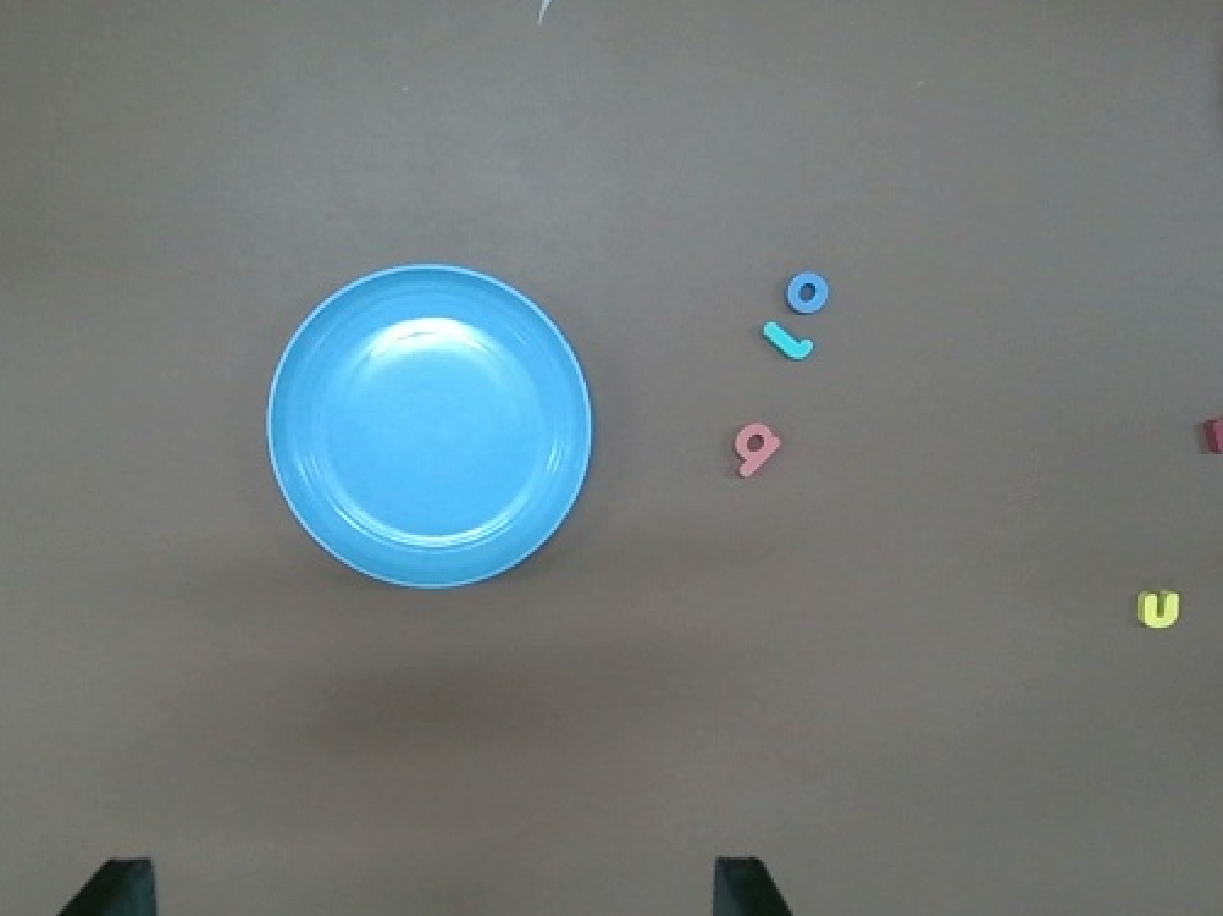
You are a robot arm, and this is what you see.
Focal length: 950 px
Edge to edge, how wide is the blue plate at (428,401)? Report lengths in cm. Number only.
19.6
